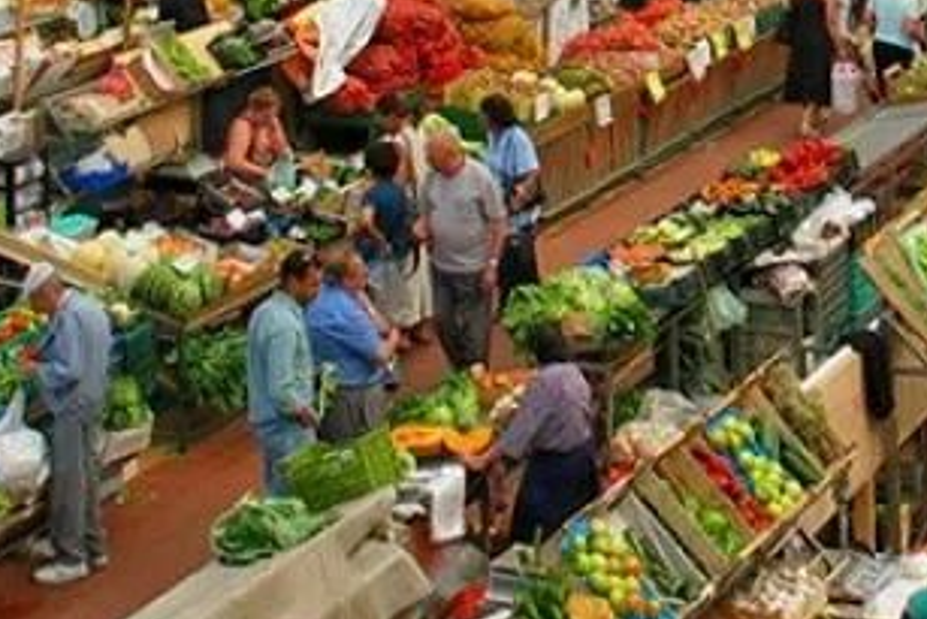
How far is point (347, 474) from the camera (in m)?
7.766
